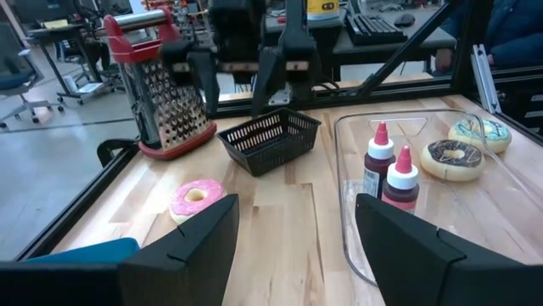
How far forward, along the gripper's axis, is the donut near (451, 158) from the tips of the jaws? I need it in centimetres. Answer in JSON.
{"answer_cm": 26.5}
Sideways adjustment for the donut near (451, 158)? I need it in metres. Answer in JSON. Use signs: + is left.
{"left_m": -0.240}
